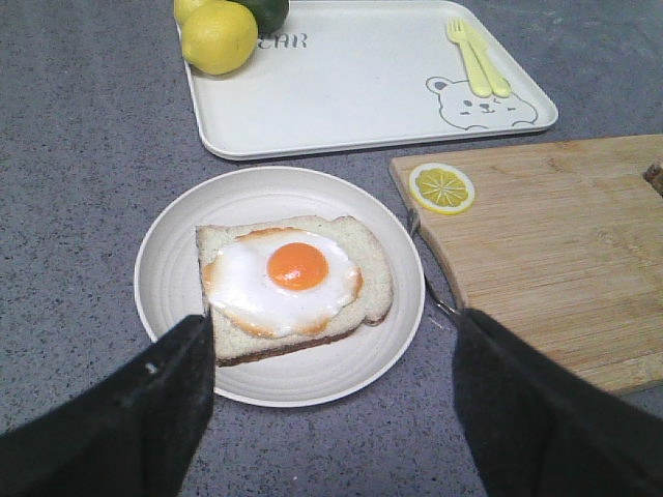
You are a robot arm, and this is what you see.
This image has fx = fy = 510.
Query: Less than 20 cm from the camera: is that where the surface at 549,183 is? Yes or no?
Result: No.
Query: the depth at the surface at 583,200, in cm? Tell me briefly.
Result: About 45.9 cm.
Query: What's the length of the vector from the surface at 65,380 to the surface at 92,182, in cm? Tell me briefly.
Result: Roughly 16.8 cm in a straight line.
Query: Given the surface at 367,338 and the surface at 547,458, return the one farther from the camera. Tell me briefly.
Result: That would be the surface at 367,338.
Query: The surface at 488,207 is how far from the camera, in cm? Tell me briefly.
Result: 43.6 cm.
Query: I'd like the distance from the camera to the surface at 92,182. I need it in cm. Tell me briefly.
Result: It's roughly 41.3 cm from the lens.
